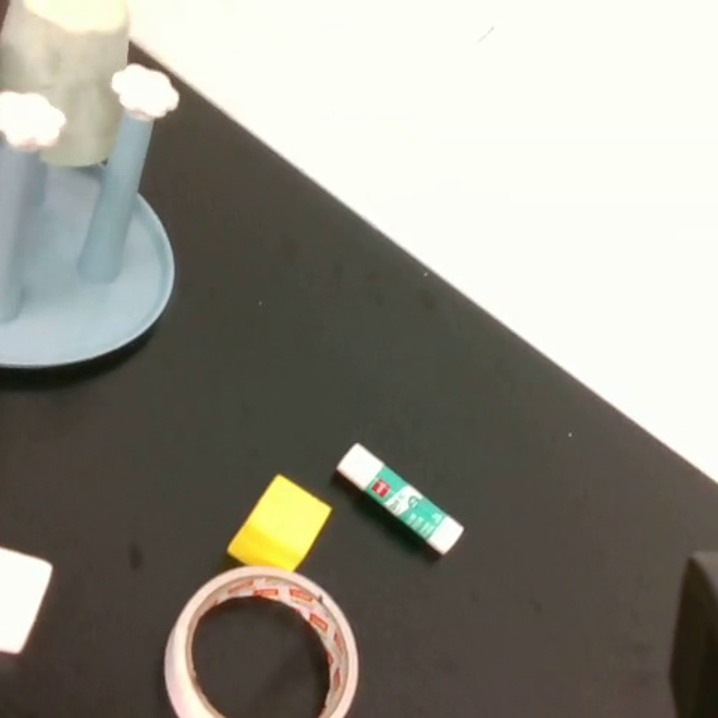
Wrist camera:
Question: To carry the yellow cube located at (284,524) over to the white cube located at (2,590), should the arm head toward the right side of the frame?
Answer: no

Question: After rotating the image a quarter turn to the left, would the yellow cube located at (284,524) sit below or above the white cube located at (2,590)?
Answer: above

